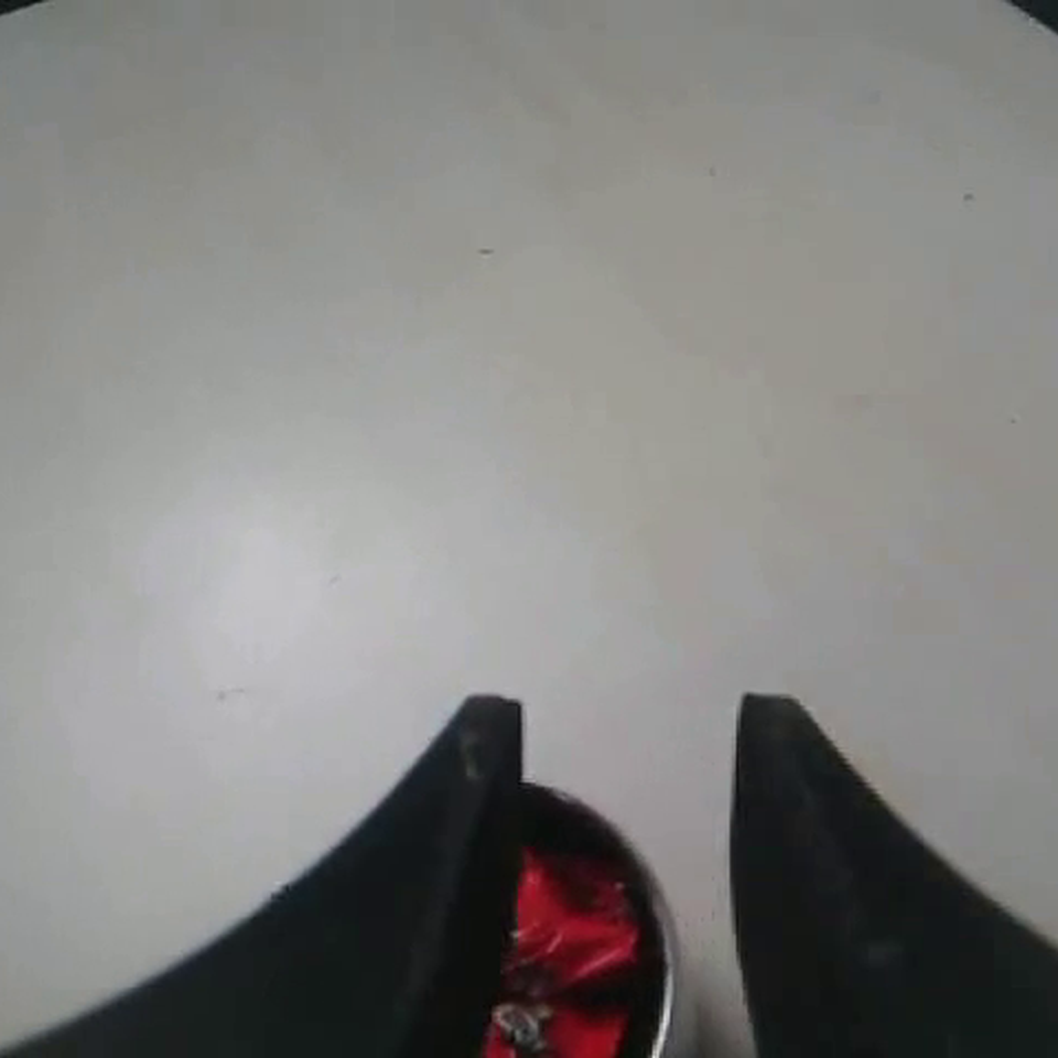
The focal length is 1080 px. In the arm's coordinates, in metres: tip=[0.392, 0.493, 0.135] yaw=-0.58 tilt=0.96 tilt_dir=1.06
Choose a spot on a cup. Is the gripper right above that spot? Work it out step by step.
Cup: at (653, 951)
Going straight down, the gripper lands at: (663, 925)
Gap right in the picture ≈ -0.002 m
Gap up in the picture ≈ -0.005 m
Picture right, in the arm's axes = (cos(yaw), sin(yaw)) = (cos(-0.58), sin(-0.58)) = (0.836, -0.548)
Picture up, in the arm's axes = (-sin(yaw), cos(yaw)) = (0.548, 0.836)
Move = gap right · picture right + gap up · picture up = -0.002 · (0.836, -0.548) + (-0.005) · (0.548, 0.836) = (-0.004, -0.003) m
Target = tip + move = (0.392, 0.493) + (-0.004, -0.003) = (0.388, 0.490) m
Distance to move = √((-0.004)² + (-0.003)²) = 0.005 m
Lined up (within 0.02 m)? 0.005 < 0.02, so yes
